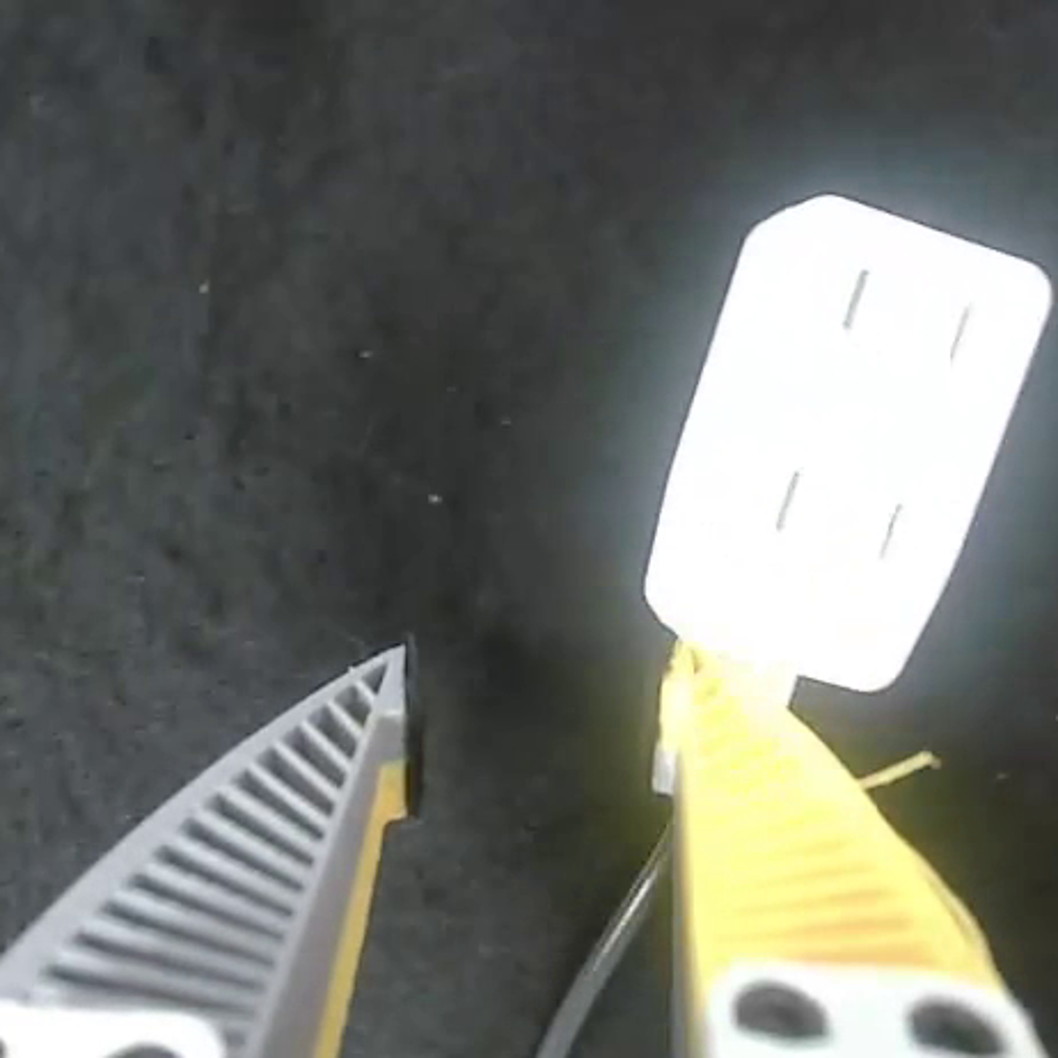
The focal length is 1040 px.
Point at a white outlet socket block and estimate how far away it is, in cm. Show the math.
Location: (875, 333)
Endpoints: (763, 665), (914, 225)
Apparent span = √((914 − 763)² + (665 − 225)²) = 465 px
Physical span ≈ 5.1 cm
Distance from the camera = focal length × physical span ÷ apparent span = 1040 × 5.1 ÷ 465 = 11.4 cm
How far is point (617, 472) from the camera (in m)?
0.133
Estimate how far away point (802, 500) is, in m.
0.117
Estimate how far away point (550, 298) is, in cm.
13.0
